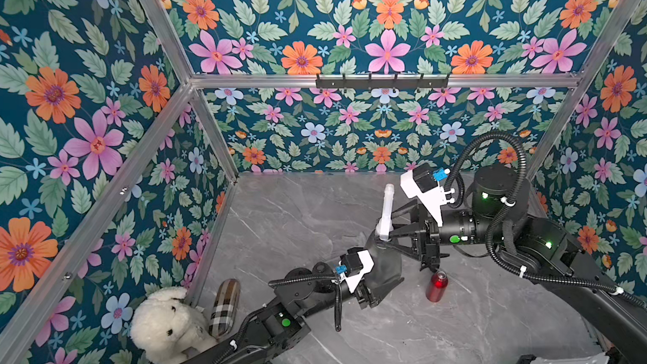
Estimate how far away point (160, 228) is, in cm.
85.8
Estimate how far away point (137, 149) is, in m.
0.745
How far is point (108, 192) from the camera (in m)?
0.657
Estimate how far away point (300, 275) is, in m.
0.534
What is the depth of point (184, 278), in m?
0.962
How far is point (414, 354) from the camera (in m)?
0.819
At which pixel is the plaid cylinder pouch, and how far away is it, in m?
(224, 306), 0.867 m
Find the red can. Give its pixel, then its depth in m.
(435, 290), 0.873 m
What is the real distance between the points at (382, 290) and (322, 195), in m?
0.648
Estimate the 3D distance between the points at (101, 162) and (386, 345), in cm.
79.7
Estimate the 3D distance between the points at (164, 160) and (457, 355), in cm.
96.5
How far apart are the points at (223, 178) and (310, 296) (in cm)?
88.0
